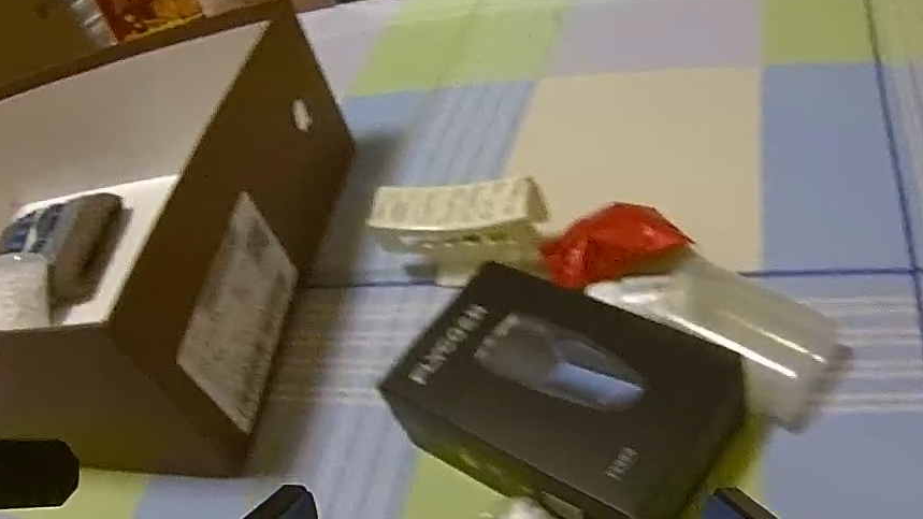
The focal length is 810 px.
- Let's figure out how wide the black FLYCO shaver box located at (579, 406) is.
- 3.3 in
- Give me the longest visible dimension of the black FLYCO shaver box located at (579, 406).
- 5.1 in
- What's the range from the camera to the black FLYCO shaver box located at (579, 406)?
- 11.6 in
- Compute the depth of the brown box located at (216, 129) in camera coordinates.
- 14.0 in
